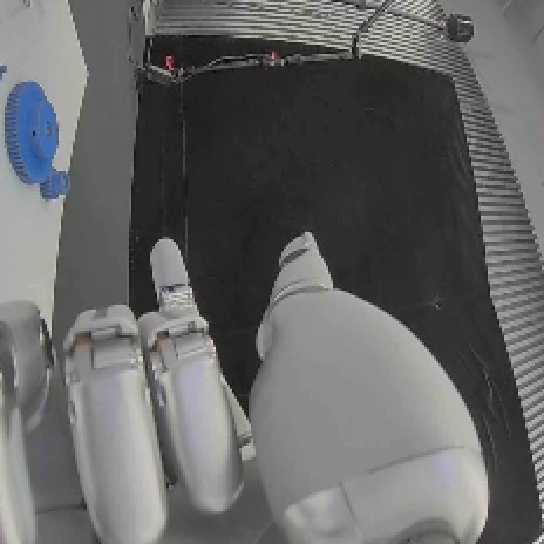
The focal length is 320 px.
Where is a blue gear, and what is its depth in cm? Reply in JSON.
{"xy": [29, 118], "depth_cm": 17.7}
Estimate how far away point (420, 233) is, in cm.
108.4
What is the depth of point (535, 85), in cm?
181.1
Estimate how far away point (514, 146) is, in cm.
152.7
